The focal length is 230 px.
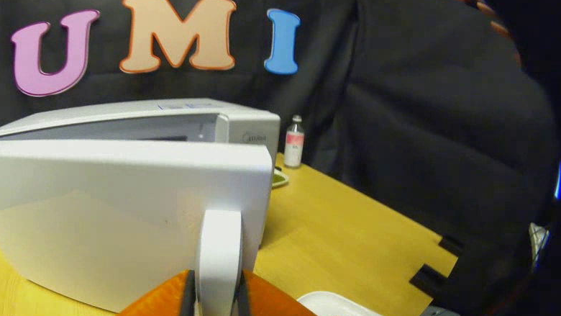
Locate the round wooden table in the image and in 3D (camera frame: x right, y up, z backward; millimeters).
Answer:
[347, 235], at (146, -172, -440)

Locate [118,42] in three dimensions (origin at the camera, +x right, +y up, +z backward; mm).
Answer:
(-404, 378, -437)

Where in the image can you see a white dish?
(343, 310)

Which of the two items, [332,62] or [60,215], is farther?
[332,62]

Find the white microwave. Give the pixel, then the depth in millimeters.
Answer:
(188, 123), 250 millimeters

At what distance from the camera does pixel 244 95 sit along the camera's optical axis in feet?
2.35

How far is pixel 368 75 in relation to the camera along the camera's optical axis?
0.89 metres

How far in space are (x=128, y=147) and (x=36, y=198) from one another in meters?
0.09

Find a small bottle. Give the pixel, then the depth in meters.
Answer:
[293, 141], 0.726 meters

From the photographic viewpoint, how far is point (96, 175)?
3.83 inches

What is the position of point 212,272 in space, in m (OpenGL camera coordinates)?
(-0.030, -0.064, -0.097)

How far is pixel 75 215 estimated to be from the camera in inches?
3.97

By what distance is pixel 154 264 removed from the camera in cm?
12.8

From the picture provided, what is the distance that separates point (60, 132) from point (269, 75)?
0.69 metres

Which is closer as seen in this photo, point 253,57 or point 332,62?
point 253,57

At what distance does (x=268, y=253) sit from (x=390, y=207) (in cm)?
89.9

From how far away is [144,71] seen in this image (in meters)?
0.51

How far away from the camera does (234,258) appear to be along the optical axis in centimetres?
10.2

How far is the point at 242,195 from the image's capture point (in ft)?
0.40

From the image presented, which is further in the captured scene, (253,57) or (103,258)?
(253,57)

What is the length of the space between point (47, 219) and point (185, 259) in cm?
11.4
